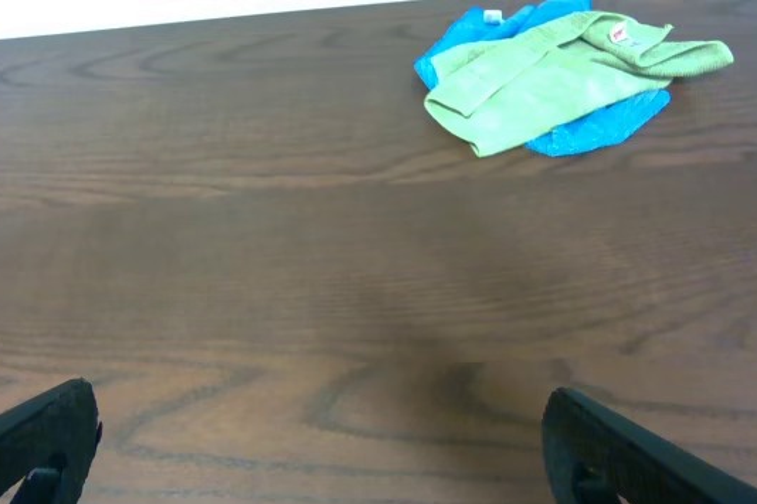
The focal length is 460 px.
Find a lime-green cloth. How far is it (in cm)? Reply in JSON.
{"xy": [533, 79], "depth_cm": 46.4}
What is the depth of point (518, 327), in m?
0.34
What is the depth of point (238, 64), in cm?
57.4
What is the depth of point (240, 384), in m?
0.33
